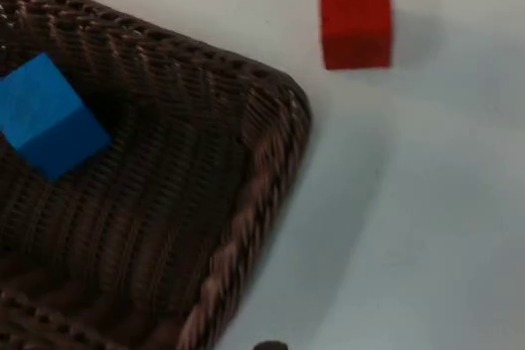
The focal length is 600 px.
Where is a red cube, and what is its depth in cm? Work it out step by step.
Position in the image: (356, 17)
Edge pixels: (320, 18), (391, 16)
Apparent span = √((391 − 320)² + (18 − 16)²) = 71 px
Actual span ≈ 4.7 cm
Depth = focal length × actual span / apparent span = 600 × 4.7 / 71 = 39.7 cm
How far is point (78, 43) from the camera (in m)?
0.408
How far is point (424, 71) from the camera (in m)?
0.438
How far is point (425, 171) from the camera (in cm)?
41.7
